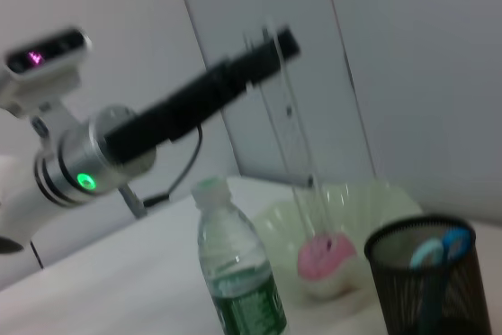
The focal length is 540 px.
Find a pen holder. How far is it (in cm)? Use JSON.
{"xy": [434, 312], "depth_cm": 40.0}
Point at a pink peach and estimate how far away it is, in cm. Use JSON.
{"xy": [328, 258], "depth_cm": 55.3}
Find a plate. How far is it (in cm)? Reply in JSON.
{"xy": [385, 198], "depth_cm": 64.7}
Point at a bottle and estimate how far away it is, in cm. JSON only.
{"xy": [243, 294], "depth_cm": 46.7}
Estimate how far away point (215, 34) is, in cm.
95.4
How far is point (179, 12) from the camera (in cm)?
98.8
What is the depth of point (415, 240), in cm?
45.7
